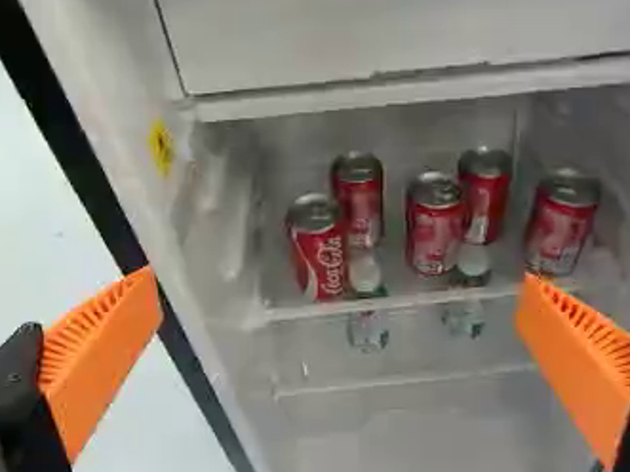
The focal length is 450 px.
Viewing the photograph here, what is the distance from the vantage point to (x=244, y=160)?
51.8cm

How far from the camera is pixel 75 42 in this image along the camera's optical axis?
19.4 cm

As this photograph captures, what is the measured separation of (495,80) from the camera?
30.7 cm

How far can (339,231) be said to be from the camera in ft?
1.427

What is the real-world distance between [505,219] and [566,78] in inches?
9.89

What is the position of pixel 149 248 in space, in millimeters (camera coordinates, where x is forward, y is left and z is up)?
(285, 99, -7)

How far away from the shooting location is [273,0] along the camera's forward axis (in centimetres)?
25.4

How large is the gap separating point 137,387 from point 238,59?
29.21 inches

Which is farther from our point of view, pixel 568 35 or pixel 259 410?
pixel 259 410

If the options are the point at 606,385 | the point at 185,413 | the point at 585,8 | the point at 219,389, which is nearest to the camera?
the point at 606,385

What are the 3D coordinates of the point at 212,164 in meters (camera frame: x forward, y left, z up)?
(0.388, 0.086, 0.061)

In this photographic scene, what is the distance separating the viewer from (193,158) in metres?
0.337

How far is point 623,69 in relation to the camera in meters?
0.301

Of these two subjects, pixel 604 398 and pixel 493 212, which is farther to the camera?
pixel 493 212

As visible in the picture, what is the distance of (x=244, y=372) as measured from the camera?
46.5cm

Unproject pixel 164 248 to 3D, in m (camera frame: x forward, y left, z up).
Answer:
(0.288, 0.091, -0.007)

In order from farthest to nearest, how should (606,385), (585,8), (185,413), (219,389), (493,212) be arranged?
(185,413)
(493,212)
(219,389)
(585,8)
(606,385)

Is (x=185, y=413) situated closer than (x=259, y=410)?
No

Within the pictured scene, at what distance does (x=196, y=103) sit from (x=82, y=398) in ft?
0.742

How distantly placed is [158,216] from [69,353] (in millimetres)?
147

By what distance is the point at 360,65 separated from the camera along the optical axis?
28.7 cm

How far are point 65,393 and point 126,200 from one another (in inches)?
5.72

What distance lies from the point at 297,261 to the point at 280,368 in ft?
0.780
